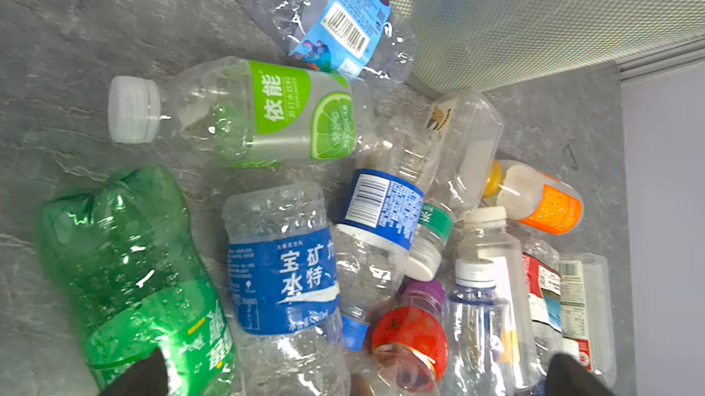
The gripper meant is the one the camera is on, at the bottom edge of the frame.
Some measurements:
How close are the fingertips to the green bottle at (119, 256), distance-wise? Round it. Spell it out.
five inches
